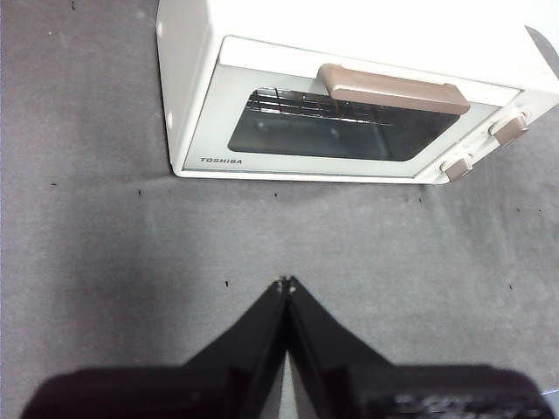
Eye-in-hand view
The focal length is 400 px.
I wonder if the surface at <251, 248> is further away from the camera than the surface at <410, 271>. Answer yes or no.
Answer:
no
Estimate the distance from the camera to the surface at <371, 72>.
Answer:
The surface at <371, 72> sits 30.2 cm from the camera.
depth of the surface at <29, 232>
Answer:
The surface at <29, 232> has a depth from the camera of 33.7 cm.
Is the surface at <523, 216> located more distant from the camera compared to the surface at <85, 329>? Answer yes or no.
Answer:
yes
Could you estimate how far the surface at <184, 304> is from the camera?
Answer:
The distance from the camera to the surface at <184, 304> is 36.0 cm.
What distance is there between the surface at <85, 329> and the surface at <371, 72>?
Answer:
The Euclidean distance from the surface at <85, 329> to the surface at <371, 72> measures 30.3 cm.
